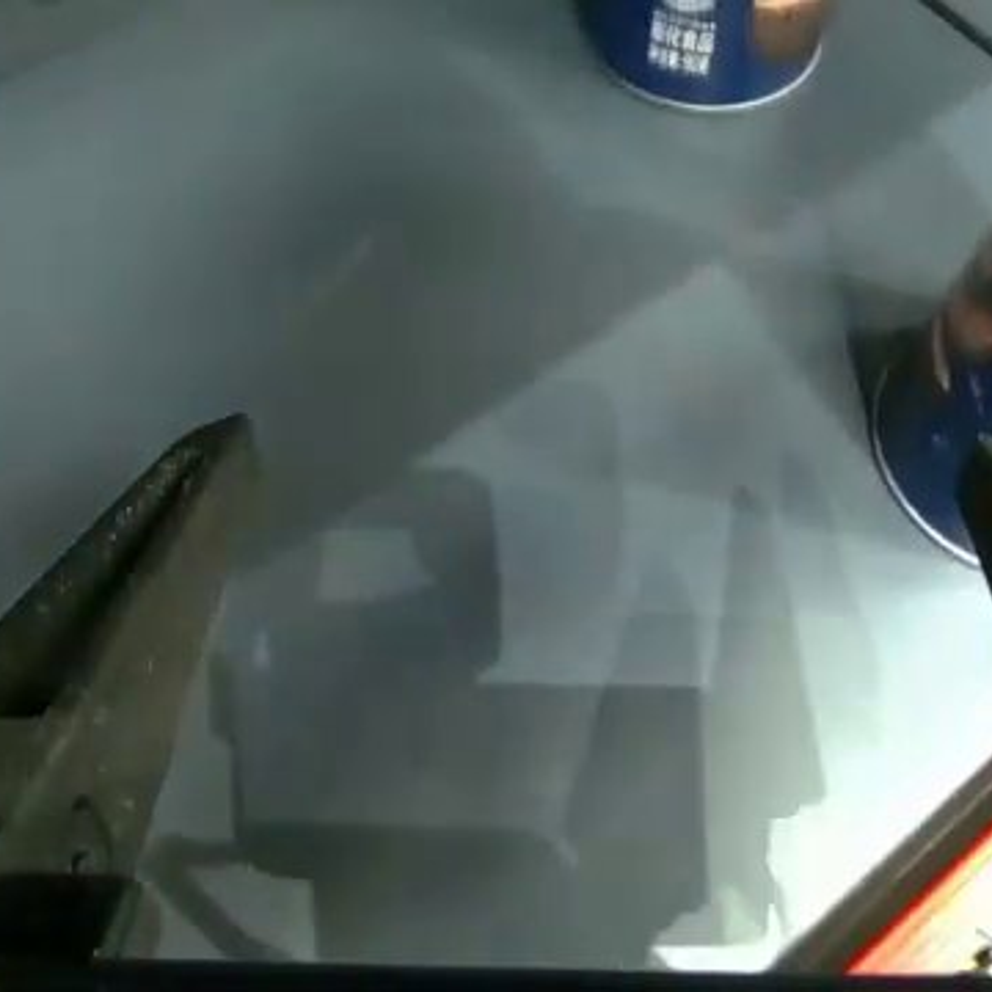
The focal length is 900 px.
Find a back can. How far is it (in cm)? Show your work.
Pixel: (698, 39)
Edge pixels: (599, 55), (817, 55)
Span in pixels = 817 − 599 = 218 px
True span ≈ 5.8 cm
Depth = focal length × true span ÷ span in pixels = 900 × 5.8 ÷ 218 = 23.9 cm
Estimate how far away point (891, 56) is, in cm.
25.7
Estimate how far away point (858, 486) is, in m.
0.20
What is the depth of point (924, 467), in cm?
19.2
